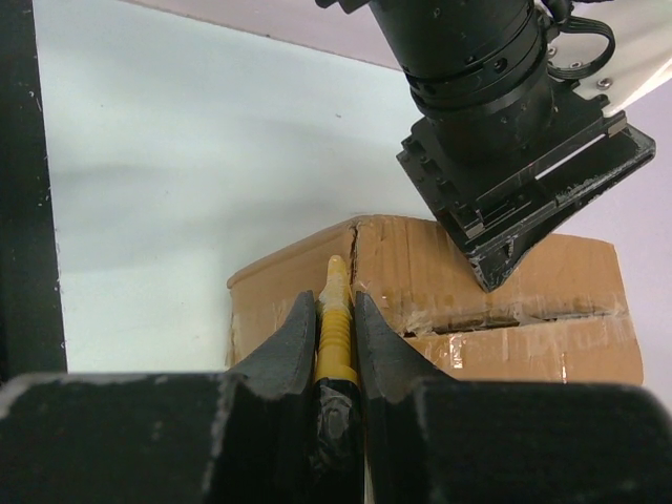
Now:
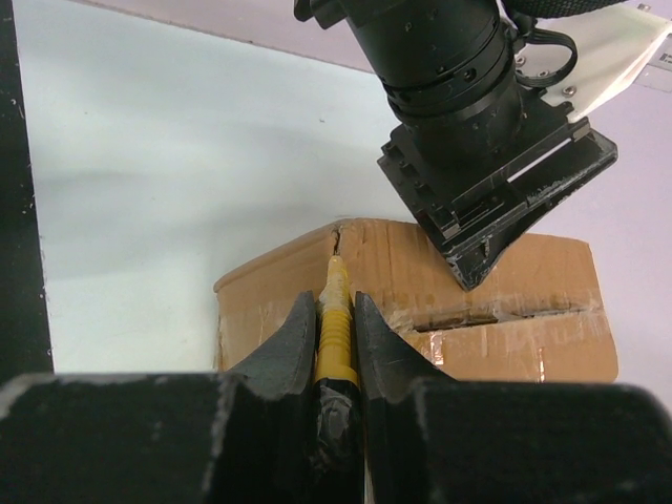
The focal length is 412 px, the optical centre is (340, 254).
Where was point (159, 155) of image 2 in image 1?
[174, 149]
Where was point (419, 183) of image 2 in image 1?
[441, 179]
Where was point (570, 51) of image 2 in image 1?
[607, 41]
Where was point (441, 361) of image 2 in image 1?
[460, 365]
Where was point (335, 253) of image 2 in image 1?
[351, 251]
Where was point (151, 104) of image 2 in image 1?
[167, 98]
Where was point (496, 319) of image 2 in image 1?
[517, 322]
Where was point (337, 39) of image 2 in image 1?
[355, 33]
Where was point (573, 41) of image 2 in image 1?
[611, 29]
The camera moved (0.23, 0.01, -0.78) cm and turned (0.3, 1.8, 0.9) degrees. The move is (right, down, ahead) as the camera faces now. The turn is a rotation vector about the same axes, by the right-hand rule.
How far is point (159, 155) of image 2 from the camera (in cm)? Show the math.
Match in image 1: (174, 149)
Lens distortion: small
Corrected for the turn = (174, 149) rotated by (-0.3, -1.8, -0.9) degrees = (157, 153)
Disparity in x = 157 - 159 = -2 px, too small to triangulate
Depth by eye ≈ 41.0 cm
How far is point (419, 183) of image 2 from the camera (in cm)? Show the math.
Match in image 1: (441, 179)
Lens distortion: small
Corrected for the turn = (441, 179) rotated by (-0.3, -1.8, -0.9) degrees = (426, 180)
Disparity in x = 426 - 419 = 7 px, too small to triangulate
Depth by eye ≈ 22.7 cm
